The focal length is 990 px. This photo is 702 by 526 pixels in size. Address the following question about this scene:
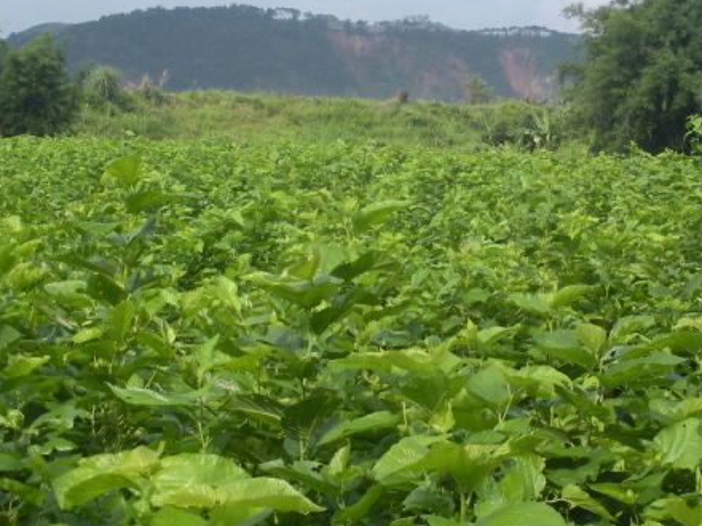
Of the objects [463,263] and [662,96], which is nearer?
[463,263]

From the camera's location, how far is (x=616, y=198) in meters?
8.83

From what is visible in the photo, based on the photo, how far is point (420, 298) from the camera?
345 centimetres

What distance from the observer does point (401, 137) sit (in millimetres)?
42731

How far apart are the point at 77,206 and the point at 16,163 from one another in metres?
8.38

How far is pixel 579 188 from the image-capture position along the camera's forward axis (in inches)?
370

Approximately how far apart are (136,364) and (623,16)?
29.9m

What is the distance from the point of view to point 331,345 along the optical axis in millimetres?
2175

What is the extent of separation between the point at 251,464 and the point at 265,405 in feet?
0.55

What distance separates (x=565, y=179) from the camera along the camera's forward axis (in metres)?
10.7

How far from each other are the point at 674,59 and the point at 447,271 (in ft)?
87.7

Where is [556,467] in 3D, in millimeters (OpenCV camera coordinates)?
(418, 416, 2009)

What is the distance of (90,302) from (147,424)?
62 cm

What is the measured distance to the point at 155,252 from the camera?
458 centimetres

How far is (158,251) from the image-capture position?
4609mm

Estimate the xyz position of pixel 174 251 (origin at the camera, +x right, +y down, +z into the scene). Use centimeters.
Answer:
(-78, -6, 464)

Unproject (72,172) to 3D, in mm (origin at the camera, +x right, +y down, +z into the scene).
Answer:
(-3261, -1090, 12319)

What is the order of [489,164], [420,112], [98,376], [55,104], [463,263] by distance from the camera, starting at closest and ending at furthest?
1. [98,376]
2. [463,263]
3. [489,164]
4. [55,104]
5. [420,112]

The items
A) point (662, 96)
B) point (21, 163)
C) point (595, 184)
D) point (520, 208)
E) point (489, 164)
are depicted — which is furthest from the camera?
point (662, 96)

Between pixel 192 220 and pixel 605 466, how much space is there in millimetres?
4301

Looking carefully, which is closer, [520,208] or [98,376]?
[98,376]

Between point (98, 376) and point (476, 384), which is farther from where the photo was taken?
point (98, 376)

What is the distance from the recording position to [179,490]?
4.24 feet
